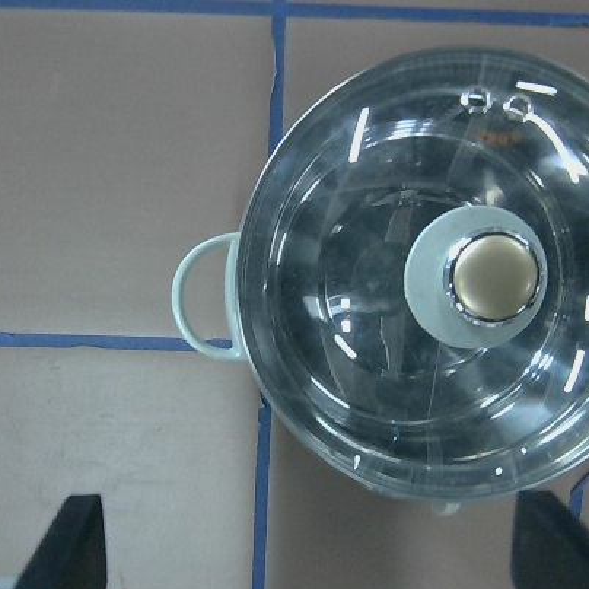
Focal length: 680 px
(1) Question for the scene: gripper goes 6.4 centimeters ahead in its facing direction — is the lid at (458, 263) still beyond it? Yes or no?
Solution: Yes
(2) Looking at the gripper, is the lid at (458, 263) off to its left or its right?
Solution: Right
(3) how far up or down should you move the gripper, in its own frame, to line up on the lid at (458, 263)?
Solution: 4.5 centimeters up
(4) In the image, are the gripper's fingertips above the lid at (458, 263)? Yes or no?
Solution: No
